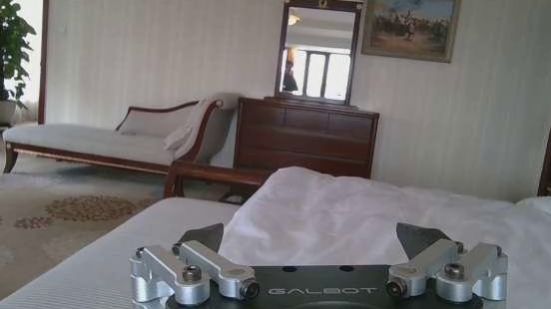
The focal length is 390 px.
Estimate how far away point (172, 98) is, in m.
3.84
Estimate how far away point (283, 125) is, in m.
3.26
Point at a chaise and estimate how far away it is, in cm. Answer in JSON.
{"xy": [186, 132], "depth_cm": 319.7}
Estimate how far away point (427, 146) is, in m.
3.63
